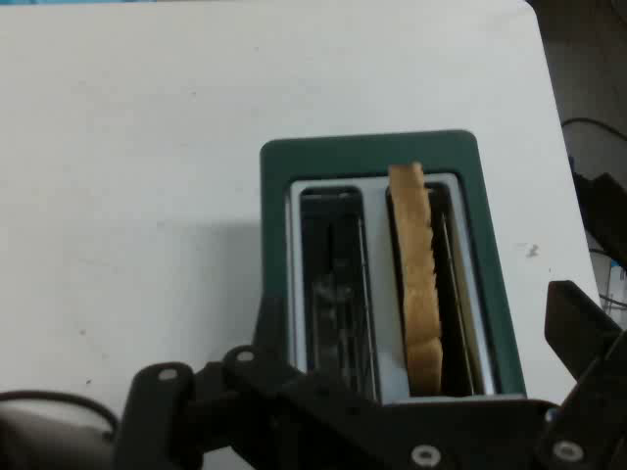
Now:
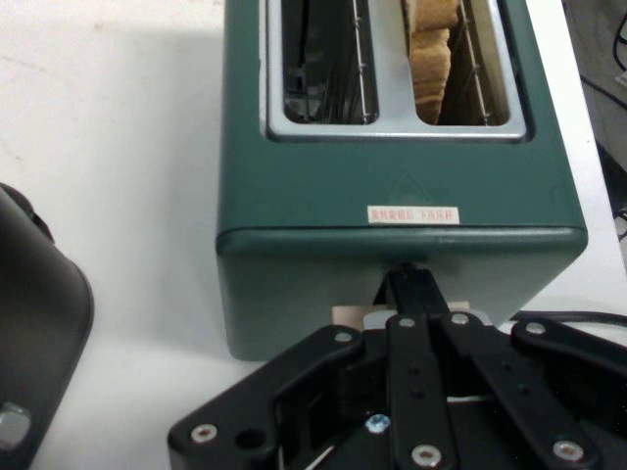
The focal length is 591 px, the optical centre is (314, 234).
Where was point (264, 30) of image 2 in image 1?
[291, 335]
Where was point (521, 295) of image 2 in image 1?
out of view
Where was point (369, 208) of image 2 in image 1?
out of view
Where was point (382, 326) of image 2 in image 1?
out of view
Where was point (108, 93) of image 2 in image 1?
[171, 287]
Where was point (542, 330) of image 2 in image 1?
out of view
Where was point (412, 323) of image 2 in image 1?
out of view
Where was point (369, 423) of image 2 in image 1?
out of view
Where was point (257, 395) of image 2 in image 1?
on the gripper
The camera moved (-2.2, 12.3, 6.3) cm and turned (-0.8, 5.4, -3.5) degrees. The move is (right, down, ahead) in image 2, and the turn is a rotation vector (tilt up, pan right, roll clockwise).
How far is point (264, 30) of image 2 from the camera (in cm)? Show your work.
Match in image 1: (291, 335)
Lens distortion: small
With the camera's turn undone = (291, 335) rotated by (0.8, -5.4, 3.5) degrees = (229, 324)
Parallax in y = 324 − 30 = 294 px
Pixels from centre = 324 − 234 = 90 px
Depth = (focal length × move down − pixels from centre × move ahead) ÷ parallax = (591 × 12.3 − 90 × 6.3) ÷ 294 = (7269.3 − 567) ÷ 294 = 6702.3 ÷ 294 = 22.8 cm
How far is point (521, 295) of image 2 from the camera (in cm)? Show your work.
Match in image 1: out of view, so can't triangulate
Depth by eye ≈ 23.7 cm
